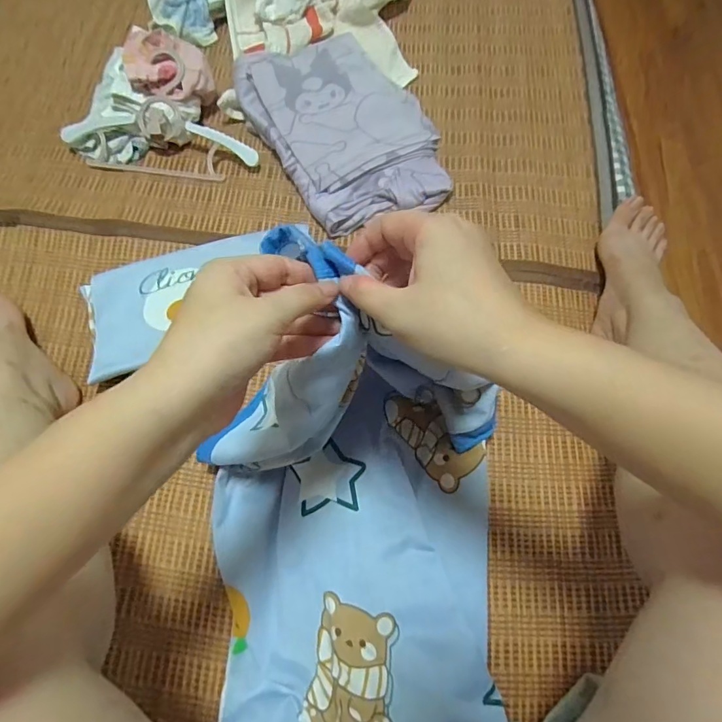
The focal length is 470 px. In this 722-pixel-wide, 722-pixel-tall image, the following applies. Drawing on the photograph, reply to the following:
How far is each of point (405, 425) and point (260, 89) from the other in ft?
1.550

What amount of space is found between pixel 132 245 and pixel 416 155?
1.231 feet

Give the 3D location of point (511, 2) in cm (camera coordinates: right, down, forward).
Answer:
(24.0, -57.3, 74.8)

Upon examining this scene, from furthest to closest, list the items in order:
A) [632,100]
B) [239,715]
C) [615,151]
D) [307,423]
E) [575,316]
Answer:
1. [632,100]
2. [615,151]
3. [575,316]
4. [239,715]
5. [307,423]

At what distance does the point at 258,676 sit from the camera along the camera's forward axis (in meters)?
0.400

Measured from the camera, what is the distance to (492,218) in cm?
58.8

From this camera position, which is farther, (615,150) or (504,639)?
(615,150)

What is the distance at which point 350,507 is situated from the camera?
452mm

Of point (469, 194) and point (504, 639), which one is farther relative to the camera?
point (469, 194)

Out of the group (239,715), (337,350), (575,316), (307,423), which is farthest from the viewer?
(575,316)

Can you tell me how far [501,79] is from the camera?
26.89 inches

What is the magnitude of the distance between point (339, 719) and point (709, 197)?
50.83 inches

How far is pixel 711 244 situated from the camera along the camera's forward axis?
1.066 m

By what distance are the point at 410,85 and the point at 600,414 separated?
0.638 m

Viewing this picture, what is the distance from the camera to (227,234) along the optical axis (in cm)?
58.2

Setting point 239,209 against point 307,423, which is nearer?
point 307,423

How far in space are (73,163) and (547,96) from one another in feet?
2.182

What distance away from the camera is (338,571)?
0.433 m

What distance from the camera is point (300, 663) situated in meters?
0.400

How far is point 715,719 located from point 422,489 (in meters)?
0.267

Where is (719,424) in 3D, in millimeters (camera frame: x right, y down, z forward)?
(138, 25, 180)

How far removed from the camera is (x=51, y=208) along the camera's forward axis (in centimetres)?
59.7

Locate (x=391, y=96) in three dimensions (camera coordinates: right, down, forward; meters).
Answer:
(0.042, -0.364, 0.644)
